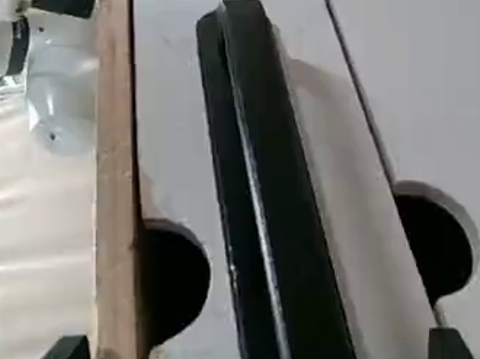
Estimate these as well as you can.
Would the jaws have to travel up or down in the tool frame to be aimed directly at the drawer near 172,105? Up.
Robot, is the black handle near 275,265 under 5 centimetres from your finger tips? Yep.
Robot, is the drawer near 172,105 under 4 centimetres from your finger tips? Nope.
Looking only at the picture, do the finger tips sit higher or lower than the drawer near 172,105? Lower.
